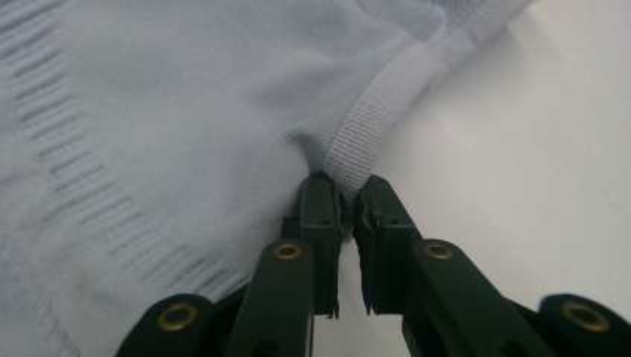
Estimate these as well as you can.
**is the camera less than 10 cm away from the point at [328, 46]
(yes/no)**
no

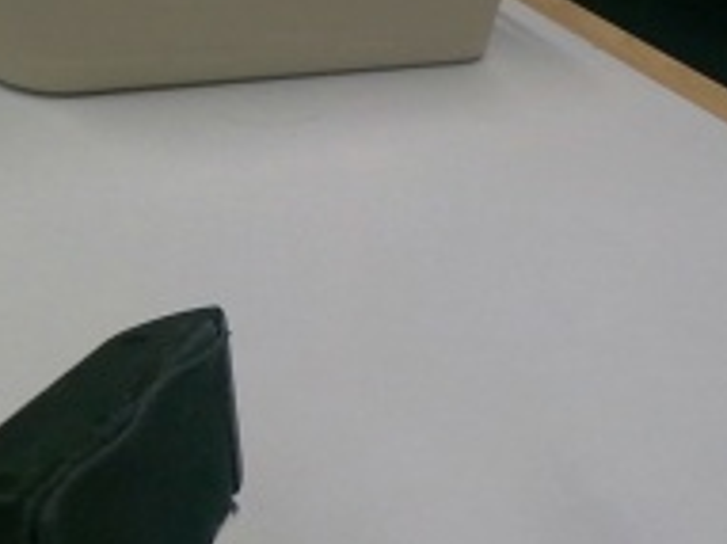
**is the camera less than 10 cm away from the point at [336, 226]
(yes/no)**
no

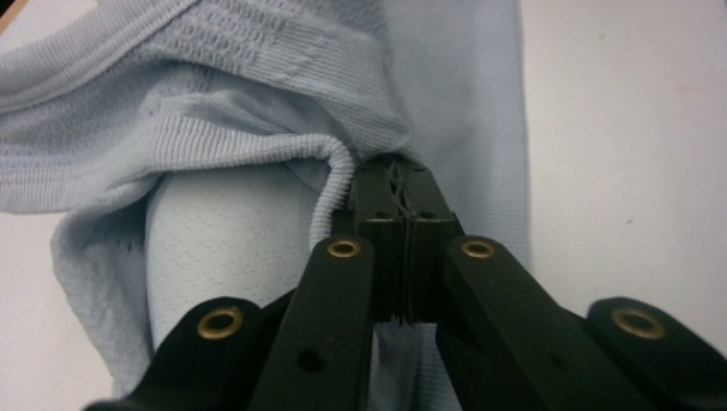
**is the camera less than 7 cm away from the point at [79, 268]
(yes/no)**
no

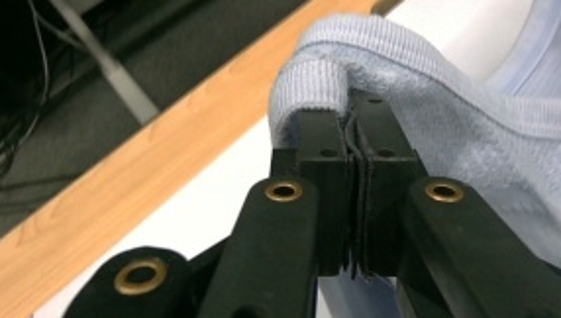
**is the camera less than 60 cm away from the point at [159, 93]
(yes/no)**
no

